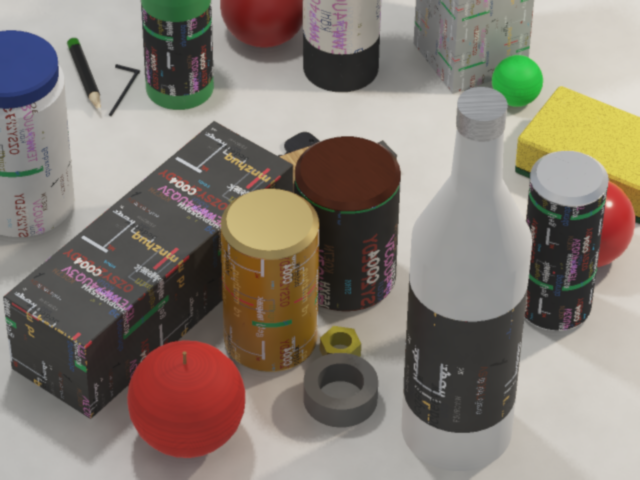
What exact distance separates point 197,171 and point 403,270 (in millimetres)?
168

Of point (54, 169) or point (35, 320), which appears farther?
point (54, 169)

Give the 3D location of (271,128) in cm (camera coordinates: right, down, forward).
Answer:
(-3.7, -8.6, 187.8)

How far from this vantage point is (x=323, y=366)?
1.684 m

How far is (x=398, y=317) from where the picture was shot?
68.59 inches

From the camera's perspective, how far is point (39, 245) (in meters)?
1.788

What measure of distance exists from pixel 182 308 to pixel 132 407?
0.360 ft

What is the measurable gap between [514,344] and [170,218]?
0.902ft

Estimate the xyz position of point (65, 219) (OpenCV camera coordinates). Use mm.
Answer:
(-188, -15, 1807)

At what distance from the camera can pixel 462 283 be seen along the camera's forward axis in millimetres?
1514

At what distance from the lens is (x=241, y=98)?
190.1 centimetres

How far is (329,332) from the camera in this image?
5.620 feet

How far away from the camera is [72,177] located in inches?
70.71

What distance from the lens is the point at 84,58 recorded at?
75.54 inches

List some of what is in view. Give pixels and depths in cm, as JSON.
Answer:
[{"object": "can", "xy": [352, 218], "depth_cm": 167.3}, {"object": "bottle", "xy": [466, 301], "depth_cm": 152.5}]

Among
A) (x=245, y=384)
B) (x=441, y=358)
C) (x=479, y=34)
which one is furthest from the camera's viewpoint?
(x=479, y=34)

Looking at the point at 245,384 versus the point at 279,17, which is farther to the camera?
the point at 279,17

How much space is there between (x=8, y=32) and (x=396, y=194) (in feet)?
0.989
